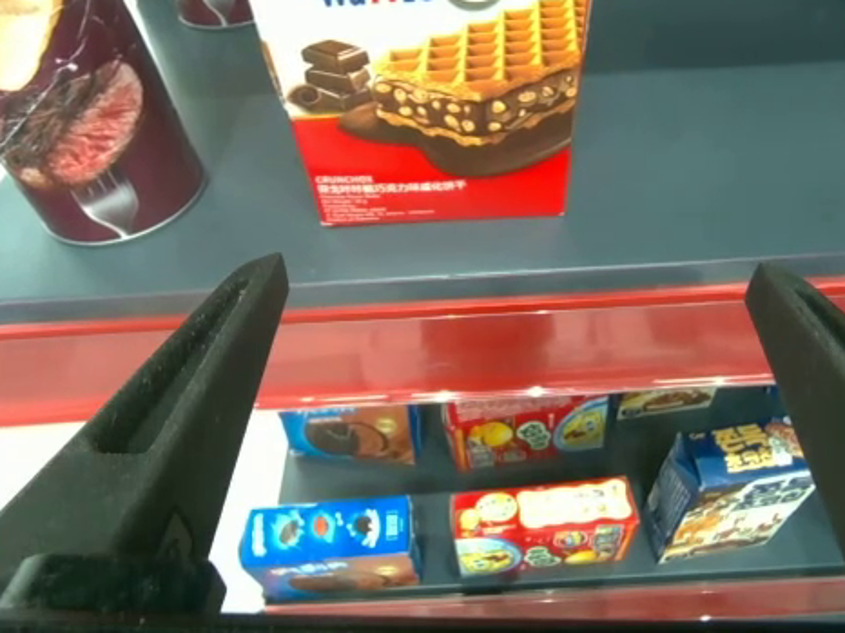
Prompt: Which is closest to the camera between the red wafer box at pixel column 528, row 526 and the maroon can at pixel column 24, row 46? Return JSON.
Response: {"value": "maroon can"}

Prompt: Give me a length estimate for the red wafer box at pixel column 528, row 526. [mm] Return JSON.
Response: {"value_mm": 145}

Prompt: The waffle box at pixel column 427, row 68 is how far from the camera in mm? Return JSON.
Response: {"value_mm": 187}

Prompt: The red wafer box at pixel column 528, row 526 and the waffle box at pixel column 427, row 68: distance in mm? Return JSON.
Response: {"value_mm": 372}

